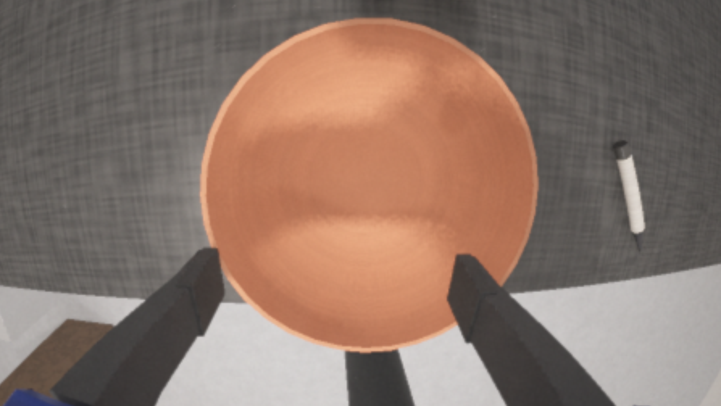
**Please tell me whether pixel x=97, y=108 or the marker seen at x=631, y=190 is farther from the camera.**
The marker seen at x=631, y=190.

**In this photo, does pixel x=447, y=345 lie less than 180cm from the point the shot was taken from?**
Yep.

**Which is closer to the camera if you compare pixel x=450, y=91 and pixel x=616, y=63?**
Pixel x=450, y=91.

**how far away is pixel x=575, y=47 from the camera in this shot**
About 21.4cm.

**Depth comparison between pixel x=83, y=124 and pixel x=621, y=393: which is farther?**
Pixel x=621, y=393.

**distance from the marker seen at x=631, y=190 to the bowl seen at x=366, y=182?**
About 23.5cm.

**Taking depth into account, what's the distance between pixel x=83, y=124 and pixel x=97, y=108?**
About 1.9cm.

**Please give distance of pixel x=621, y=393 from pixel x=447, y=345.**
About 173.2cm.

